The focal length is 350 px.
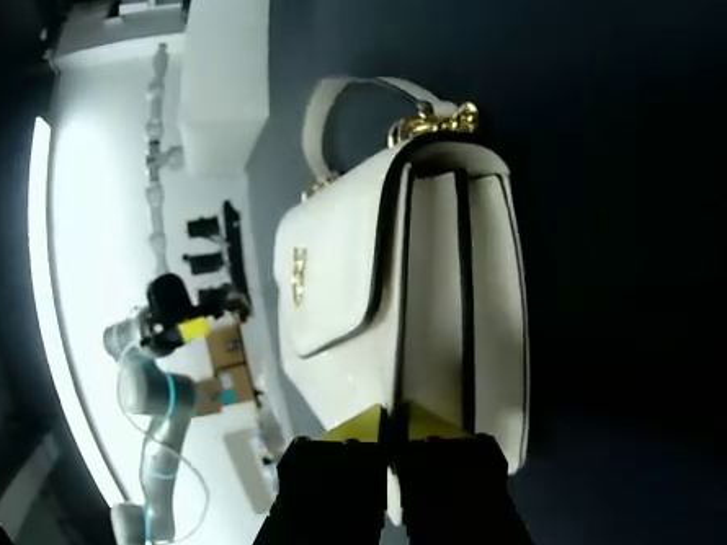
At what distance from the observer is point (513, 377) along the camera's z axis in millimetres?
126

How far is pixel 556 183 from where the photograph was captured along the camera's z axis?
4.11 inches

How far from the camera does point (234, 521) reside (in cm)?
256.1

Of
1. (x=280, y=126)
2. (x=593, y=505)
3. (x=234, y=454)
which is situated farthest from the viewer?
(x=234, y=454)

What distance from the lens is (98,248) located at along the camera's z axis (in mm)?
2148

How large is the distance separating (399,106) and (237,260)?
1793 mm

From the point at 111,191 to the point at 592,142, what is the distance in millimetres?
3025

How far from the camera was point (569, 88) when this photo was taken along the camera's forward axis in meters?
0.089

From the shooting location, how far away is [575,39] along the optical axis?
8.1 cm

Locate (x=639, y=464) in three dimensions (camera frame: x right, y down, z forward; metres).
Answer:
(0.095, 0.068, 0.078)

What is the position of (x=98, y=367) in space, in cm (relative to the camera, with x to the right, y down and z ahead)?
(-214.3, 75.0, 211.2)

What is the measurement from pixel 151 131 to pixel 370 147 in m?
2.188

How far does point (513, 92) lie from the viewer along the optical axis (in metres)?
0.111

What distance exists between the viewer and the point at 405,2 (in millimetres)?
156

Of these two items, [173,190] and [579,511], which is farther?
[173,190]

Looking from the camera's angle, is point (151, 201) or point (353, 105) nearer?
point (353, 105)

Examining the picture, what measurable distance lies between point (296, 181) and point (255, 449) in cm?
303.4

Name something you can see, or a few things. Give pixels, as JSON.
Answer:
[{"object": "bag", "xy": [405, 292]}]
